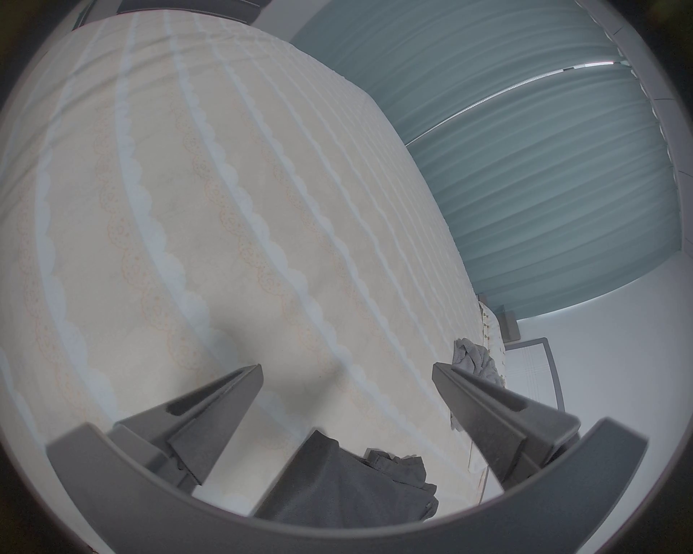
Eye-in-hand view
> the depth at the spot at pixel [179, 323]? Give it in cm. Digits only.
8.7
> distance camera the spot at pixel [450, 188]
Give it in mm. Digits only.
1136
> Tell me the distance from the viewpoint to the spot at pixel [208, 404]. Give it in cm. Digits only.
4.9
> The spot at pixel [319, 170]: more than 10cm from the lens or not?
yes
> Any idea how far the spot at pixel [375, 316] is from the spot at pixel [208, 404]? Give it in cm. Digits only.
19.6
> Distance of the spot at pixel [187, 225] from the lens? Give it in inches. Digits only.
4.1
